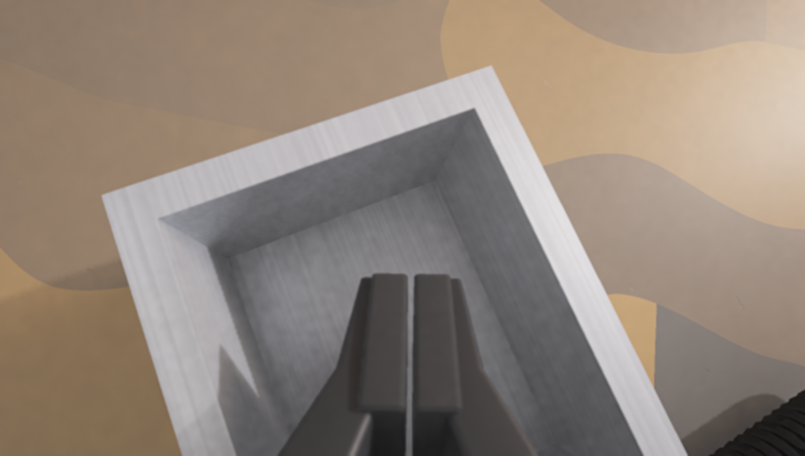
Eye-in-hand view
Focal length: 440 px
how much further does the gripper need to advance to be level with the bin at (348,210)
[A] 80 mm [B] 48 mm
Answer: [B] 48 mm
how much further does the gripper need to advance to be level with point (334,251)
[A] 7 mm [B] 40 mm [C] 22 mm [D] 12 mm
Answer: [B] 40 mm
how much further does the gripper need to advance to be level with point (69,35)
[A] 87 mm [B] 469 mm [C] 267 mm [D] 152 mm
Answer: [A] 87 mm
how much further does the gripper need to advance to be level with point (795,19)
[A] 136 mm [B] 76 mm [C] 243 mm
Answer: [A] 136 mm
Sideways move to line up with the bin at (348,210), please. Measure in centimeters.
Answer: 1.9 cm left.
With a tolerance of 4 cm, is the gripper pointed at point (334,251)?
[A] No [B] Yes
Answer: [B] Yes
